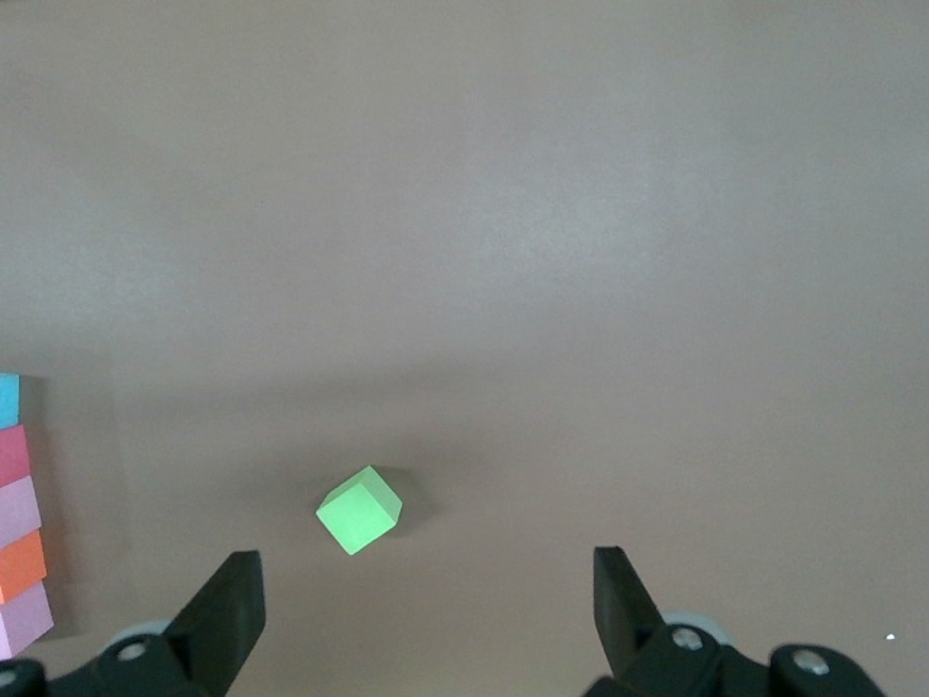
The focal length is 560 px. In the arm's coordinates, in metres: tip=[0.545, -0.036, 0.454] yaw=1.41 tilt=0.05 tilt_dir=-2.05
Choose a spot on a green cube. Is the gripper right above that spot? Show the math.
Green cube: pixel (359, 510)
Going straight down, the gripper lands at: (472, 362)
Offset right in the image ≈ -0.117 m
Offset up in the image ≈ -0.144 m
Image right, in the arm's axes = (cos(yaw), sin(yaw)) = (cos(1.41), sin(1.41)) = (0.160, 0.987)
Image up, in the arm's axes = (-sin(yaw), cos(yaw)) = (-0.987, 0.160)
Move = offset right × image right + offset up × image up = -0.117 × (0.160, 0.987) + (-0.144) × (-0.987, 0.160) = (0.123, -0.139) m
New position = tip + move = (0.545, -0.036) + (0.123, -0.139) = (0.668, -0.175) m
Length of the move = √(0.123² + (-0.139)²) = 0.186 m
Lined up (within 0.02 m)? 0.186 ≥ 0.02, so no
